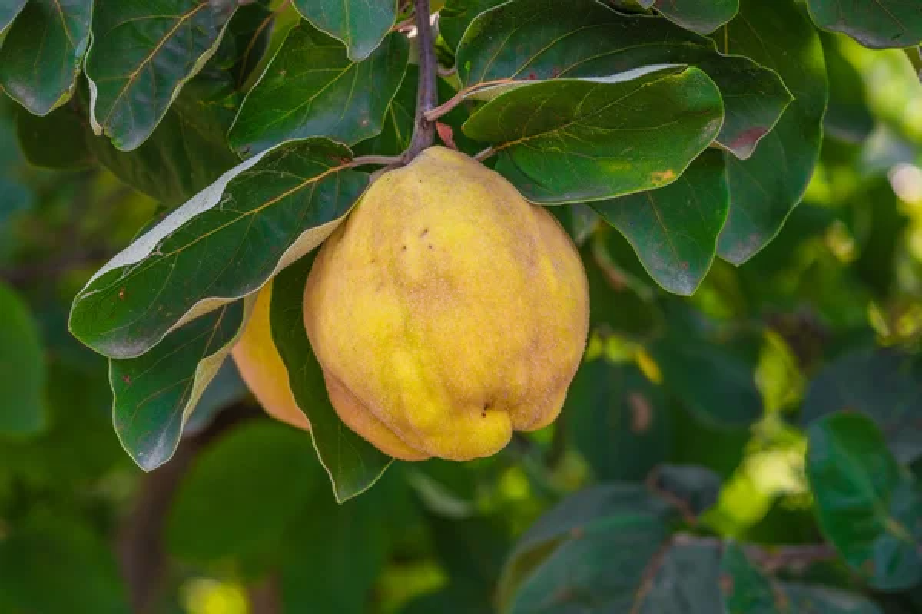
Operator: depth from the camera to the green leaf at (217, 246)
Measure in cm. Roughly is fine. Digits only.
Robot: 53
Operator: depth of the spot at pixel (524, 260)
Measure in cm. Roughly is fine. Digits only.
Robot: 51
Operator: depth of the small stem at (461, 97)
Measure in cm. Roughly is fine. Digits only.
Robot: 54
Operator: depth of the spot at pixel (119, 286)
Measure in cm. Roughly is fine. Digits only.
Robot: 51
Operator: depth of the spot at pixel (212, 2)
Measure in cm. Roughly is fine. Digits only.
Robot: 57
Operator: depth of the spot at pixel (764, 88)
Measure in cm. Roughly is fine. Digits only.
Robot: 55
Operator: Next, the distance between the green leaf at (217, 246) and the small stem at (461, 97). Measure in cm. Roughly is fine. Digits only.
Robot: 9
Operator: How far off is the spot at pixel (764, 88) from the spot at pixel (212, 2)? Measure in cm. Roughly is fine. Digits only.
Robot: 17
